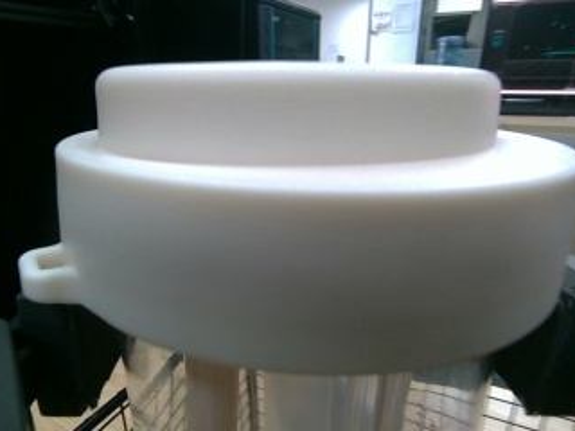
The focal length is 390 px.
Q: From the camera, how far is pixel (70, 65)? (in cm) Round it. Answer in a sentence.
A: The depth of pixel (70, 65) is 104 cm.
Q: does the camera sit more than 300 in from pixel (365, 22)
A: No.
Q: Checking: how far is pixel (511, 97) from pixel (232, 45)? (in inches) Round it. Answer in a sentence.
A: The actual distance between pixel (511, 97) and pixel (232, 45) is close to 45 in.
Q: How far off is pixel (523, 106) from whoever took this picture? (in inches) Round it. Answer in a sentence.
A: From the lens, pixel (523, 106) is about 61 in away.
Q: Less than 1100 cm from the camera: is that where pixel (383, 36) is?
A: Yes.
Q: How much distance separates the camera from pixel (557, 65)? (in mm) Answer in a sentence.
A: In camera coordinates, pixel (557, 65) has a depth of 1535 mm.
